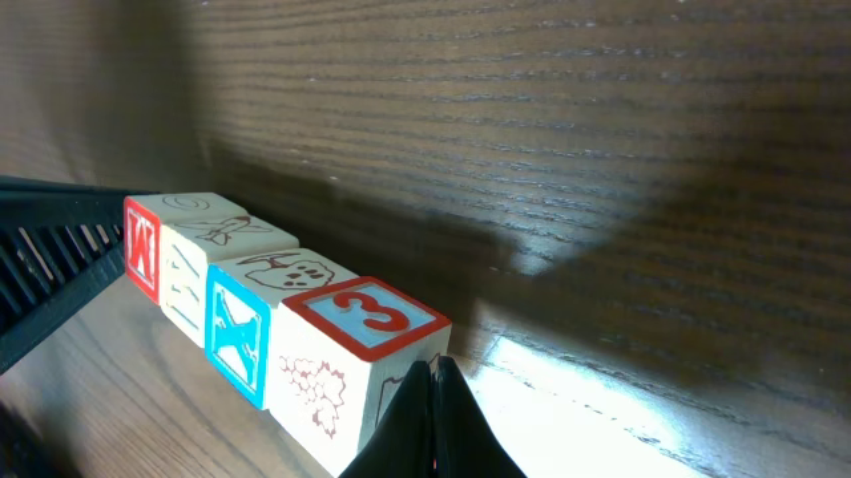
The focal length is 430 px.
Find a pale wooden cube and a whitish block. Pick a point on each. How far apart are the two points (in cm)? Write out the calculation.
Pale wooden cube: at (355, 331), depth ≈ 9.5 cm
Whitish block: at (253, 280), depth ≈ 11.2 cm
Gap across the image ≈ 3.1 cm
Depth gap = 11.2 - 9.5 = 1.7 cm
Straight-line distance = √(gap across the image² + depth gap²) = √(3.1² + 1.7²) = 3.5 cm
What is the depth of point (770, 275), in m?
0.08
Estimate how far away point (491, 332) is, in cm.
11.5
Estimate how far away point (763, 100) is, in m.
0.08
